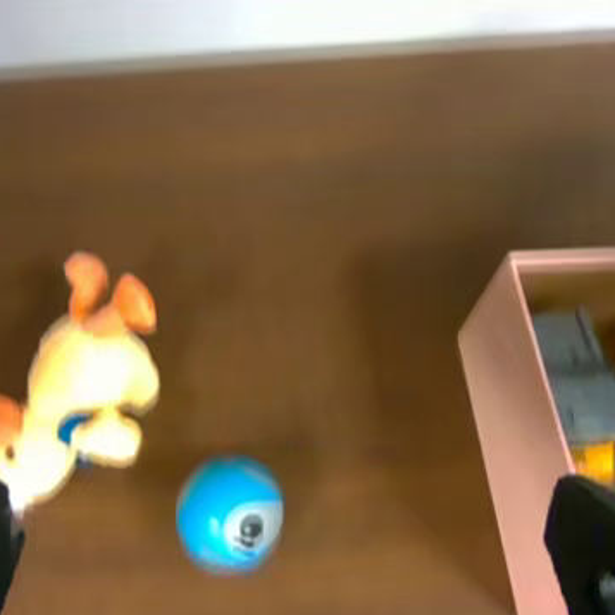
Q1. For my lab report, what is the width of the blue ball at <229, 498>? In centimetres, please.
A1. 5.5 cm

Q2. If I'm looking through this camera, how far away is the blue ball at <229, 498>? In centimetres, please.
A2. 28.9 cm

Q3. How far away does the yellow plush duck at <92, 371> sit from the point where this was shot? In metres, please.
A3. 0.324 m

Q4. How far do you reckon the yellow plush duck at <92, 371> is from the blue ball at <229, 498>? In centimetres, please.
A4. 11.0 cm

